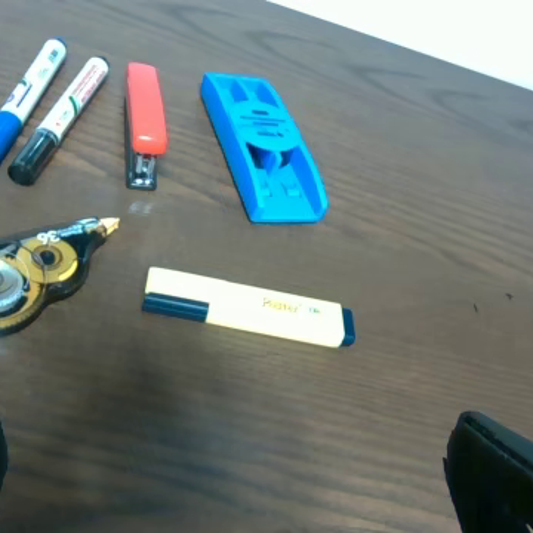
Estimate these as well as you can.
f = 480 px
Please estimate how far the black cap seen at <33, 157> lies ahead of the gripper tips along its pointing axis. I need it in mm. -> Roughly 205mm ahead of the tips.
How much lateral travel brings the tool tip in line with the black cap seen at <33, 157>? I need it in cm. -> 10.9cm to the left, more or less.
